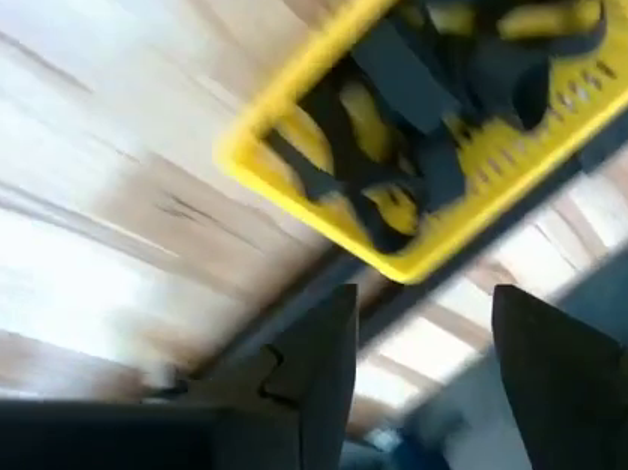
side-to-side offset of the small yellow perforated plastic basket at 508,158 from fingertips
Right 4.8 cm.

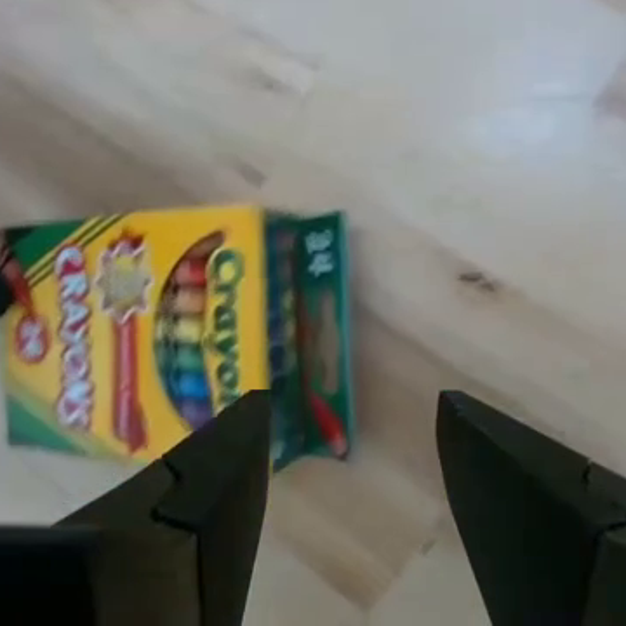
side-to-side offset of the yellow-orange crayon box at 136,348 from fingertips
Left 5.8 cm.

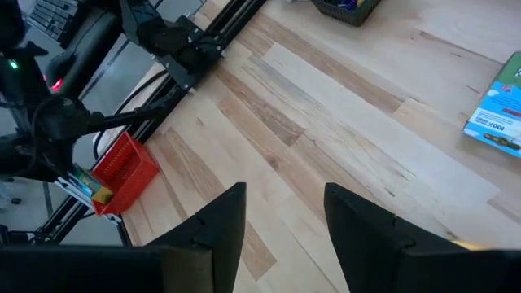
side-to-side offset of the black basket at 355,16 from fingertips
Right 14.0 cm.

